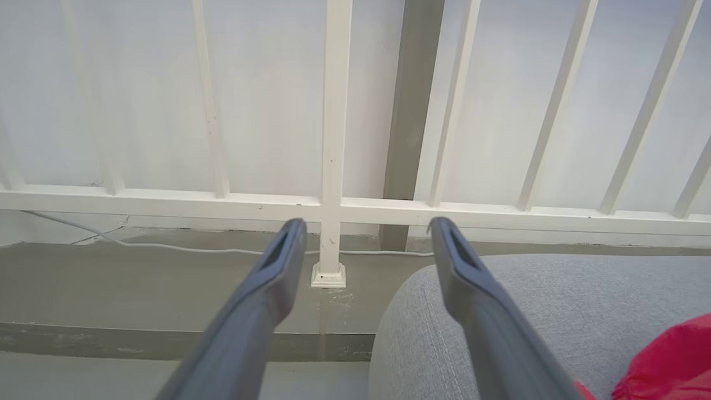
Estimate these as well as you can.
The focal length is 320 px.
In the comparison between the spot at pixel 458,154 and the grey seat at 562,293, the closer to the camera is the grey seat at 562,293.
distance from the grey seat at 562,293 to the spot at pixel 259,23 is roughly 72.1 cm
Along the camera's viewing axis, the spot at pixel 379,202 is 60.8 cm out.
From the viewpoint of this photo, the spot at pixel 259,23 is 66.9 cm away.
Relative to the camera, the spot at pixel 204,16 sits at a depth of 45.2 cm.
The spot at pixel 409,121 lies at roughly 71.5 cm from the camera.
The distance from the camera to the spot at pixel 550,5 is 67.3 cm.
